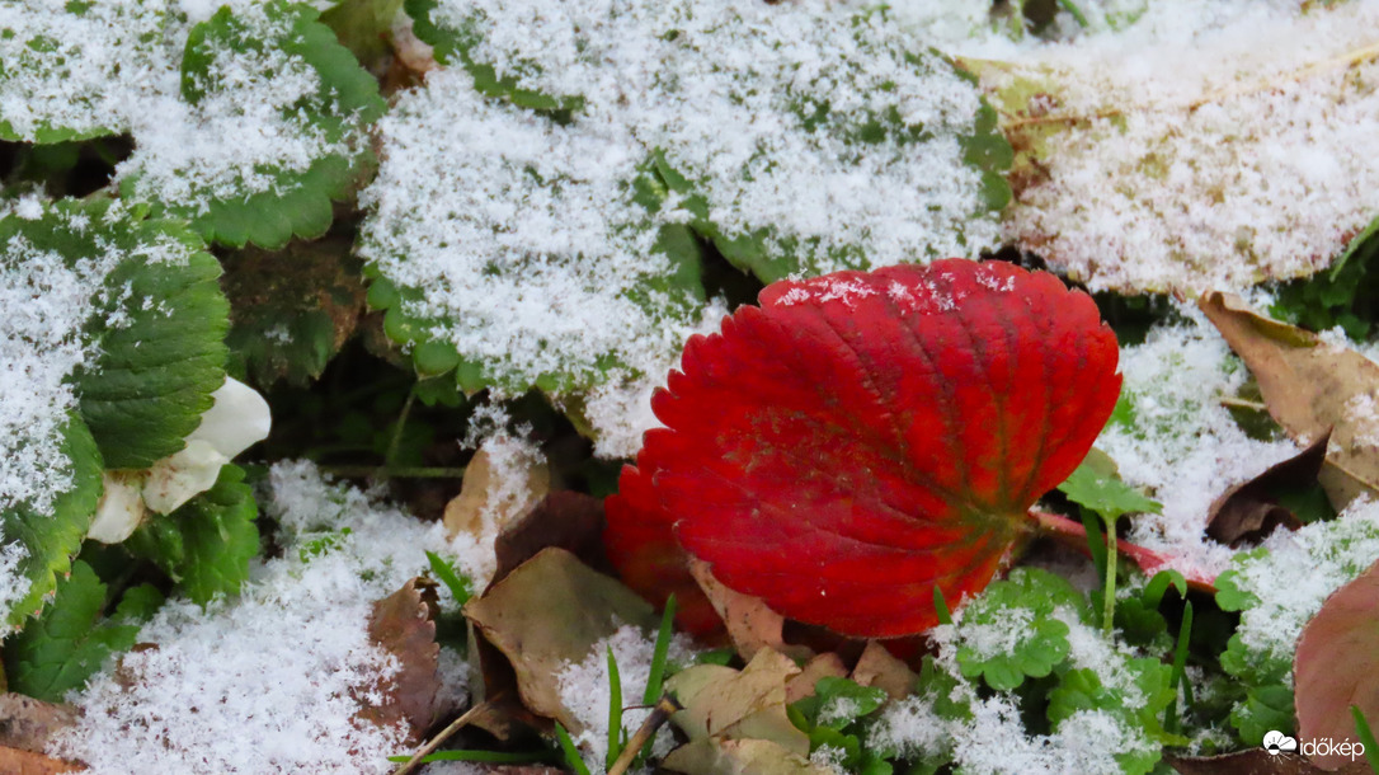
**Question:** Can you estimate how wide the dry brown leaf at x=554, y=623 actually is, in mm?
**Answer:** 19mm

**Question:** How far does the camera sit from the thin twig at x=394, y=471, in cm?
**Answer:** 18.2cm

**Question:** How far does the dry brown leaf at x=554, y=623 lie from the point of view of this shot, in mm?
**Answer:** 160mm

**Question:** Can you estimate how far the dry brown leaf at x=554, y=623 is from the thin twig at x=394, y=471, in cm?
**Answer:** 3.5cm

